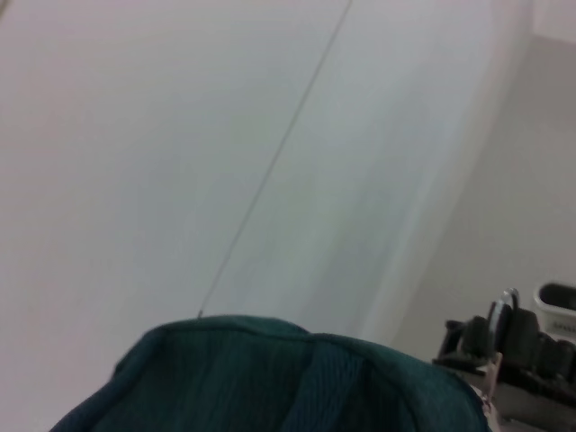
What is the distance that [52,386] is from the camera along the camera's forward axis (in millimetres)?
488

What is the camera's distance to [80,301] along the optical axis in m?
0.477

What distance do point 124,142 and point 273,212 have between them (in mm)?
274

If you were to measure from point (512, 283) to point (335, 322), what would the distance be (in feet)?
1.853

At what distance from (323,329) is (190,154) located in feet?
1.896

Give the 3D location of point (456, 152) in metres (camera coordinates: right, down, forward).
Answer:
(0.395, -0.149, 1.250)

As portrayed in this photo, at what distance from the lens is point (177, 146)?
500 millimetres

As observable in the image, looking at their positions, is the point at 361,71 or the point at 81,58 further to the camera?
the point at 361,71

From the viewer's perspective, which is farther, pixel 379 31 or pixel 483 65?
pixel 483 65

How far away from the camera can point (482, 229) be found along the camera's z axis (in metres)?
1.395

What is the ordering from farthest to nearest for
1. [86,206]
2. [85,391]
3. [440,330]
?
[440,330] > [85,391] > [86,206]

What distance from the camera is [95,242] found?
46.6cm

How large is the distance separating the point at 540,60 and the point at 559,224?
410 mm

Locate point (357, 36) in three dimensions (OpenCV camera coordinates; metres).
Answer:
(0.094, -0.228, 0.690)

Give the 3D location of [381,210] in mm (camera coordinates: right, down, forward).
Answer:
(181, -15, 1004)

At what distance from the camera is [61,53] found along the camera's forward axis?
37.4 cm

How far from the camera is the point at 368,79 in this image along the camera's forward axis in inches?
29.84

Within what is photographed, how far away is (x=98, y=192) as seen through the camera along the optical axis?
44.6 centimetres

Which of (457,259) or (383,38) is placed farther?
(457,259)

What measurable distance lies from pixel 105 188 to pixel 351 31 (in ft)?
1.240

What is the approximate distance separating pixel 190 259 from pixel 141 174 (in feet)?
0.451

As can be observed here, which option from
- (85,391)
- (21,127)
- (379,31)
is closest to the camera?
(21,127)

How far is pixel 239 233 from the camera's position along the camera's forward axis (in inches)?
25.36
